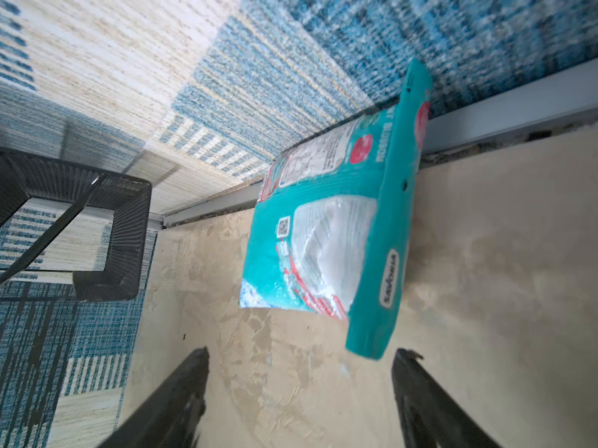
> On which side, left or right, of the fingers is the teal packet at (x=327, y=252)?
Right.
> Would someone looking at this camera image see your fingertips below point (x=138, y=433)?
No.
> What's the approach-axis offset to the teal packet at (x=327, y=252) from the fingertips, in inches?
1.9 inches.
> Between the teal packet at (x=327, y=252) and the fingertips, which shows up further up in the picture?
The teal packet at (x=327, y=252).
